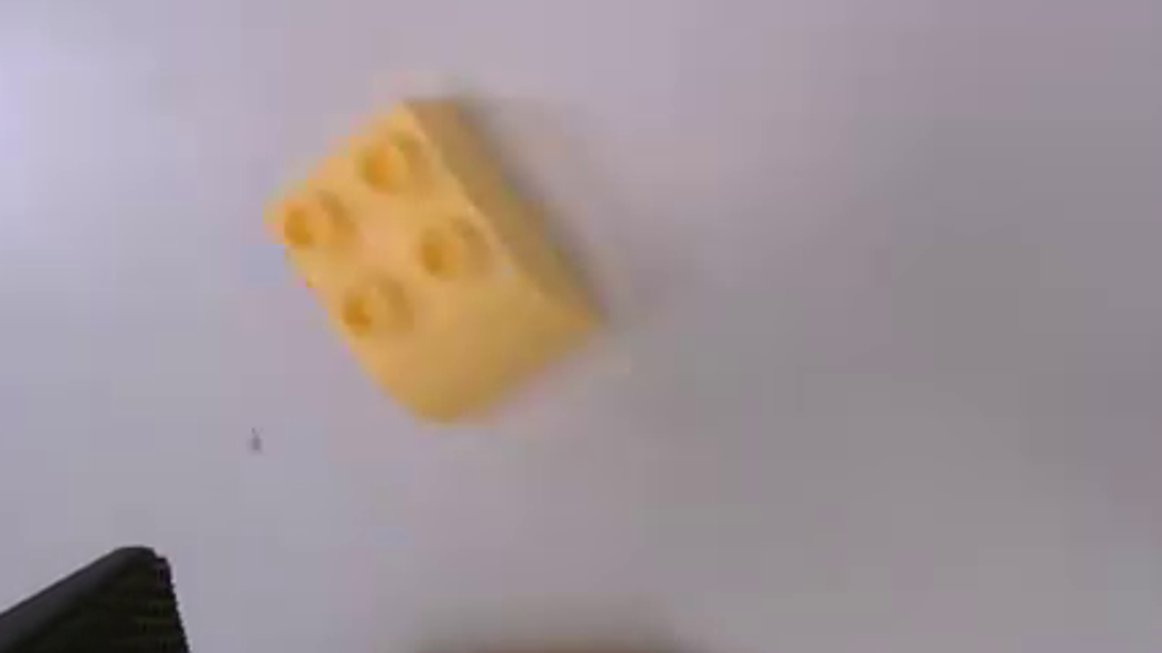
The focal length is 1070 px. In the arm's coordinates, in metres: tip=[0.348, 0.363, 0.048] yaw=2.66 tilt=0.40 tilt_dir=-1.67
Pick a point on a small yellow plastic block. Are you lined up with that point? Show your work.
Small yellow plastic block: pixel (432, 261)
Spot straight below the gripper: (765, 387)
Offset right in the picture: about -0.048 m
Offset up in the picture: about 0.022 m
Picture right, in the arm's axes = (cos(yaw), sin(yaw)) = (cos(2.66), sin(2.66)) = (-0.886, 0.463)
Picture up, in the arm's axes = (-sin(yaw), cos(yaw)) = (-0.463, -0.886)
Move = offset right * picture right + offset up * picture up = -0.048 * (-0.886, 0.463) + 0.022 * (-0.463, -0.886) = (0.032, -0.042) m
New position = tip + move = (0.348, 0.363) + (0.032, -0.042) = (0.380, 0.321) m
Distance to move = sqrt(0.032^2 + (-0.042)^2) = 0.053 m
Lined up (within 0.02 m)? 0.053 >= 0.02, so no
